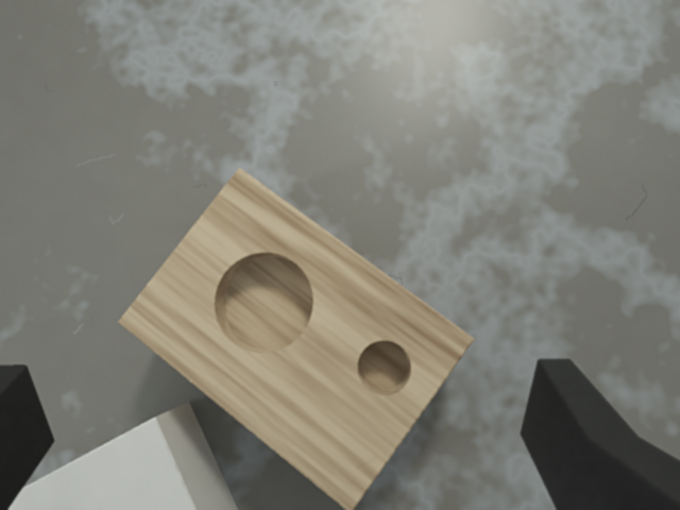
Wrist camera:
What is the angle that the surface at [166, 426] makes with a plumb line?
1 deg
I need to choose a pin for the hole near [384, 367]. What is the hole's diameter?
1.5 cm
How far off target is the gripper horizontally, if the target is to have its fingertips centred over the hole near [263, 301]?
2.6 cm
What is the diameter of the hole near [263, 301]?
2.9 cm
